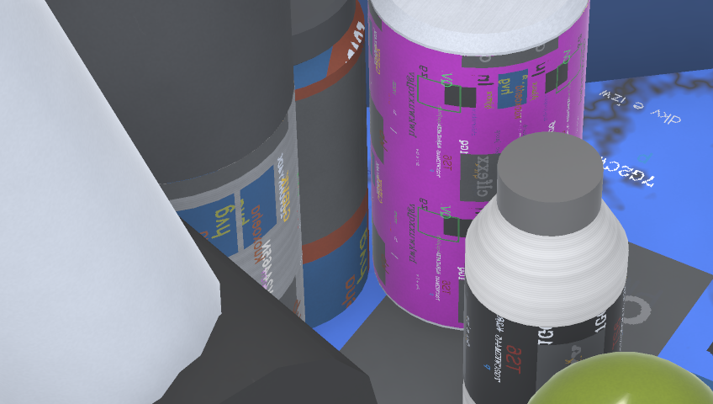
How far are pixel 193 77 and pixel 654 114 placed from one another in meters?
0.30

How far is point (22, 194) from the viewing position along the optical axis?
486 mm

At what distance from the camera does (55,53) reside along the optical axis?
1.594ft

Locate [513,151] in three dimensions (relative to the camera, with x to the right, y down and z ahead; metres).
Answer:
(0.045, -0.014, 0.715)

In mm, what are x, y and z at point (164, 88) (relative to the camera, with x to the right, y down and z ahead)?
(-47, -28, 613)

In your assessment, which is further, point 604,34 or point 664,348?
point 604,34

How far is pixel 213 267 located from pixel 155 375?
0.154ft

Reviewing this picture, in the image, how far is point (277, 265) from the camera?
2.224 ft

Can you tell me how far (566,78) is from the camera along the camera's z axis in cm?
74.1

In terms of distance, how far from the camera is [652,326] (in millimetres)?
802

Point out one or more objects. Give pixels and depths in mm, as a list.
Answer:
- bottle (541, 271): 711 mm

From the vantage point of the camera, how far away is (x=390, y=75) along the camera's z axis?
742mm

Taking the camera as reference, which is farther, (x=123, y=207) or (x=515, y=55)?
(x=515, y=55)

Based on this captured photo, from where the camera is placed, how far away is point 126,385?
1.780ft

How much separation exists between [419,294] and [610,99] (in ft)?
0.43

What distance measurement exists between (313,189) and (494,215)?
65mm

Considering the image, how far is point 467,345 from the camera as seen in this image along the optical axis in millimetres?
750
